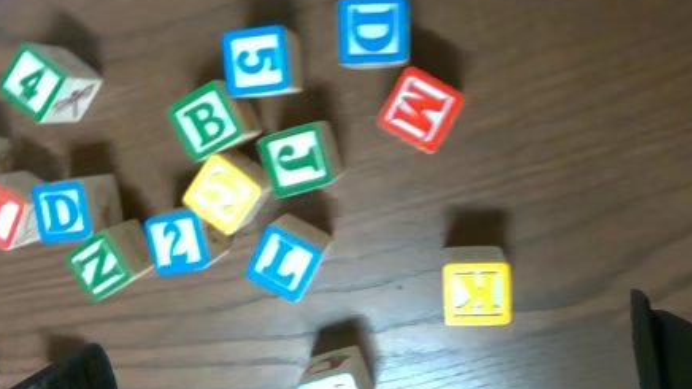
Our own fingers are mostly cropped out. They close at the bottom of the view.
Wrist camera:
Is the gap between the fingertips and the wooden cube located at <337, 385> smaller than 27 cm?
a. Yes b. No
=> a. Yes
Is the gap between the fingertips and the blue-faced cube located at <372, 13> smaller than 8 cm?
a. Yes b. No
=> b. No
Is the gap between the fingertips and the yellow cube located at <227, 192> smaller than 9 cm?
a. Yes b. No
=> b. No
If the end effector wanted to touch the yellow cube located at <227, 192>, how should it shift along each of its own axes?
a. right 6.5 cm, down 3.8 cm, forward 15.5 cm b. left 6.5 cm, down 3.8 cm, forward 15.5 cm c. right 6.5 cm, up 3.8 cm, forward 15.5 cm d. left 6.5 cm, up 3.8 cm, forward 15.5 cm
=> b. left 6.5 cm, down 3.8 cm, forward 15.5 cm
